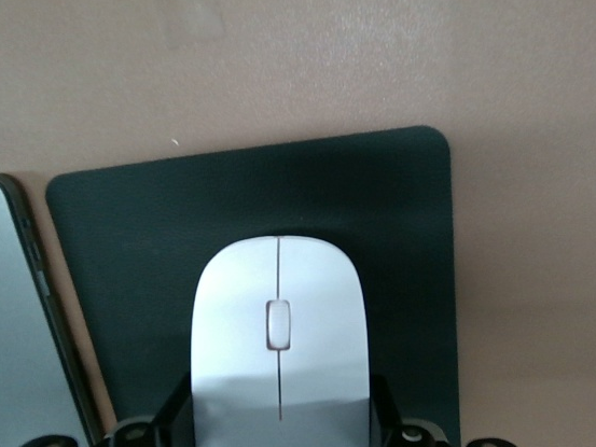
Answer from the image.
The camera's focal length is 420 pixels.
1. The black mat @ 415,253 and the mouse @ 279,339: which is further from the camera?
The black mat
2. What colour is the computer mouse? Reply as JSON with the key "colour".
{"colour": "white"}
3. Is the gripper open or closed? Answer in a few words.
It looks open.
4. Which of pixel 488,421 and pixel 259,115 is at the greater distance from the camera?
Pixel 488,421
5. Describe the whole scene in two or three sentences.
A computer mouse sits on a dark mat with rounded corners, which lies on a tan surface. Part of a flat device or panel with a dark edge and a grey face shows at the left. Black parts of the gripper are visible along the bottom edge.
